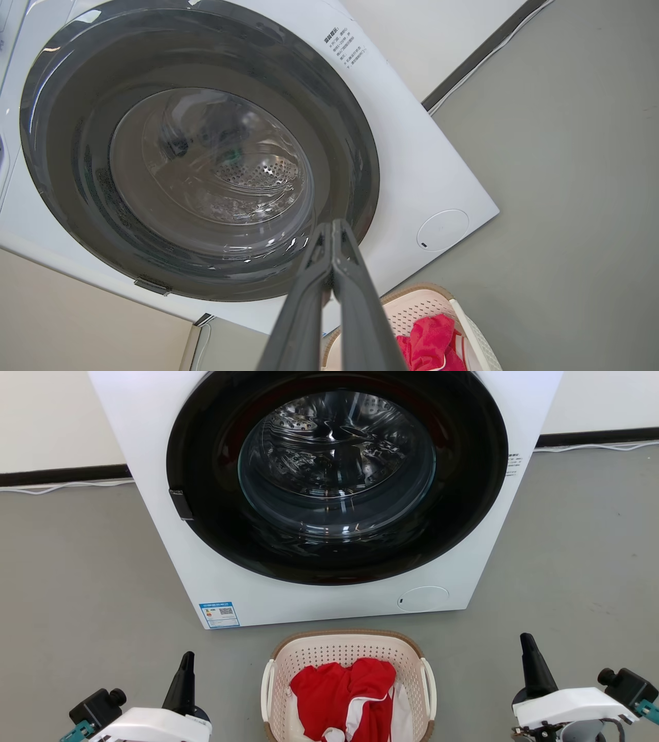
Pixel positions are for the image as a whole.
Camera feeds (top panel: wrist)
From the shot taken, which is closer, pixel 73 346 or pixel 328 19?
pixel 328 19

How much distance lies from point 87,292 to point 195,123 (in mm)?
963

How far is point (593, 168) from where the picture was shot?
0.415 meters

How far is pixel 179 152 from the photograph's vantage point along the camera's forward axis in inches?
15.17

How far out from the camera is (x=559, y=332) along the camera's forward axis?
342 millimetres

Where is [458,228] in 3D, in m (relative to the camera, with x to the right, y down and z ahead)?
(0.254, 0.085, 0.501)

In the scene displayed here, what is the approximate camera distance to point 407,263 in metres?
0.535

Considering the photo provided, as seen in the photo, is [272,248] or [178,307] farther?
[178,307]

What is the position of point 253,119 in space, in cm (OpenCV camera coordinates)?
(-11.1, -9.6, 36.8)

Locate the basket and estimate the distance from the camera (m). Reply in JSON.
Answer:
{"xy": [419, 304], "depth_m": 0.413}

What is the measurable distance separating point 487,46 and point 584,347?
2.485 ft

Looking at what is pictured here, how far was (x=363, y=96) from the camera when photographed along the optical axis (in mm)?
335

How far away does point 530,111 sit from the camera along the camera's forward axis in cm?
56.8

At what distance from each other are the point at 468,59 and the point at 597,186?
1.674ft

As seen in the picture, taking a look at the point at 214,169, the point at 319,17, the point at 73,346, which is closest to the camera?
the point at 319,17

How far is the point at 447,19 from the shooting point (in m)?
0.682

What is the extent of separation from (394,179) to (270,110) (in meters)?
0.220

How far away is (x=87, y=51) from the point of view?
0.815 feet
